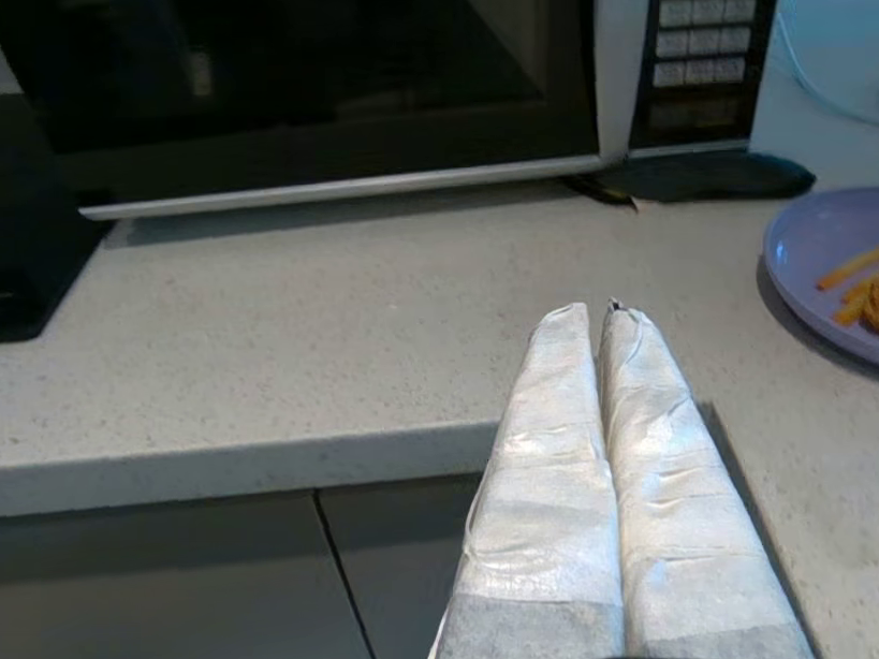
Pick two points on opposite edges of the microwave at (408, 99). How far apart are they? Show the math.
True span ≈ 48.7 cm
Edges: (27, 99), (755, 99)
Span in pixels = 755 − 27 = 728 px
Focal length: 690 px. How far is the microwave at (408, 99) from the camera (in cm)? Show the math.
Depth = focal length × true span / span in pixels = 690 × 48.7 / 728 = 46.2 cm
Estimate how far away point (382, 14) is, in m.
0.42
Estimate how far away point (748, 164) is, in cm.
53.0
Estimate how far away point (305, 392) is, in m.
0.38
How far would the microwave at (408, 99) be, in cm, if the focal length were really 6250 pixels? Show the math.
Depth = focal length × true span / span in pixels = 6250 × 48.7 / 728 = 418.1 cm
